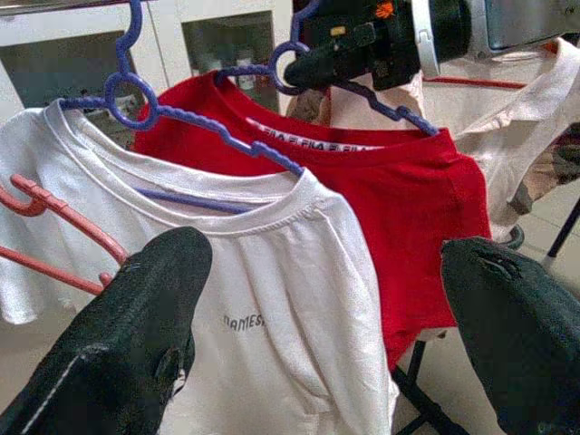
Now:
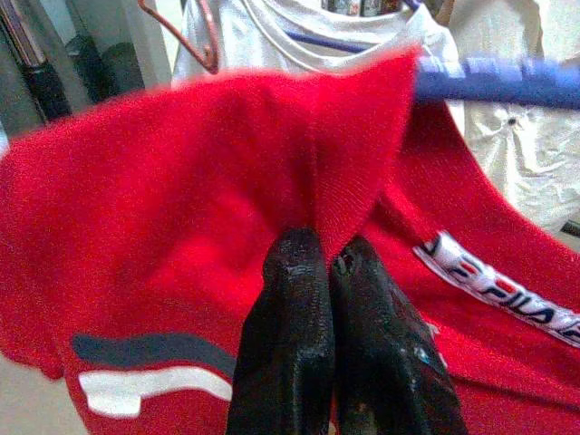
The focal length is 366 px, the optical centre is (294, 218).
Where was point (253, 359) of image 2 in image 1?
on the gripper
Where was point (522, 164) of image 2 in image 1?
hidden
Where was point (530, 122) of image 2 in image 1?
hidden
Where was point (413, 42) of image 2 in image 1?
[304, 200]
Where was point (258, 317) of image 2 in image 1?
on the gripper
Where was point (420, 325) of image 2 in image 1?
on the gripper
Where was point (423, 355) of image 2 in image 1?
on the gripper
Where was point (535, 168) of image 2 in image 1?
hidden
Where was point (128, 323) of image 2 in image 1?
out of view
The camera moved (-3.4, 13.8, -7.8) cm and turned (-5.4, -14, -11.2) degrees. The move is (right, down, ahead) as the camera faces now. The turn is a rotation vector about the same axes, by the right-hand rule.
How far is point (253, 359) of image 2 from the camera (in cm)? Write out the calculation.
In image 1: it moves with the camera, so can't triangulate
Estimated depth ≈ 6.1 cm
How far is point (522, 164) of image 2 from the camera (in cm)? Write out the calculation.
In image 1: hidden, so can't triangulate
Estimated depth ≈ 61.7 cm
